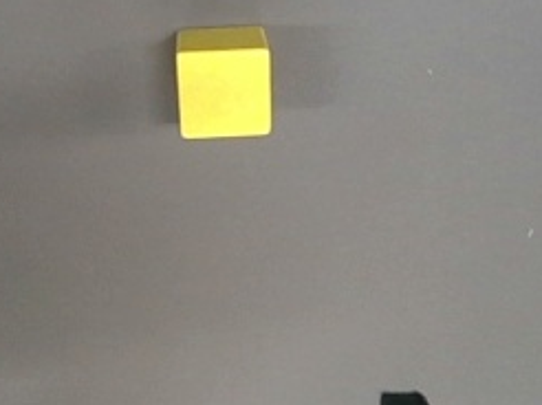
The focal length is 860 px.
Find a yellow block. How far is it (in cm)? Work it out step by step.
Pixel: (221, 62)
Edge pixels: (221, 27), (226, 137)
Apparent size = sqrt((226 - 221)^2 + (137 - 27)^2) = 110 px
Actual size ≈ 6.2 cm
Distance = focal length * actual size / apparent size = 860 * 6.2 / 110 = 48.5 cm
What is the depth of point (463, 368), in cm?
57.1
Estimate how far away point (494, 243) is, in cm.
53.8
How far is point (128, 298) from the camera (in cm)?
55.7
